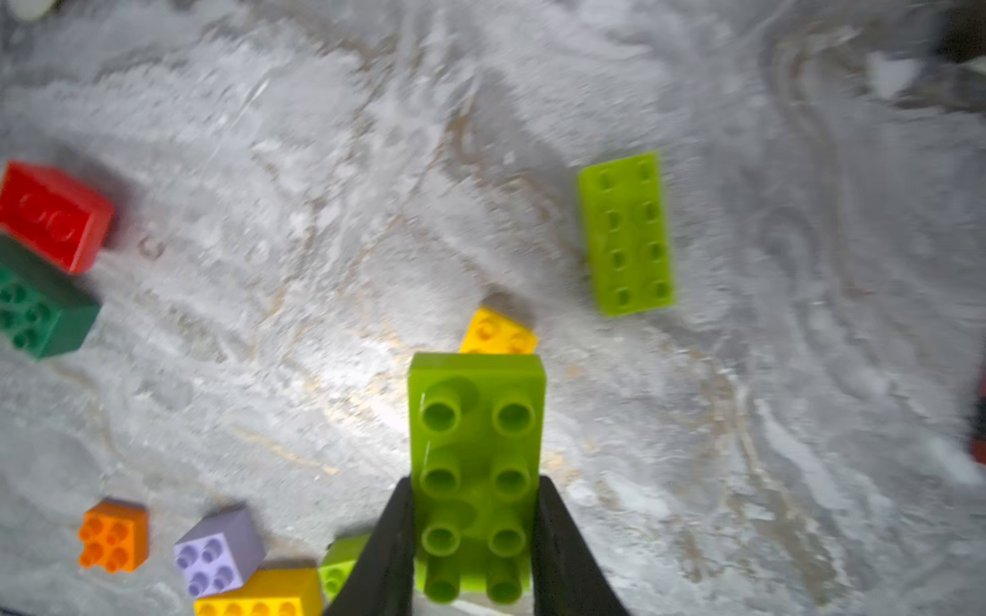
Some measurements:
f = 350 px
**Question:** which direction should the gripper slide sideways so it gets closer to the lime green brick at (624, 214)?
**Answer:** right

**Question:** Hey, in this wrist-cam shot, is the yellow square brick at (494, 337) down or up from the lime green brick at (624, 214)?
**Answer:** down

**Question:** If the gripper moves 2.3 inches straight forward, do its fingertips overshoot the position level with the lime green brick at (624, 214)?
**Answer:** no

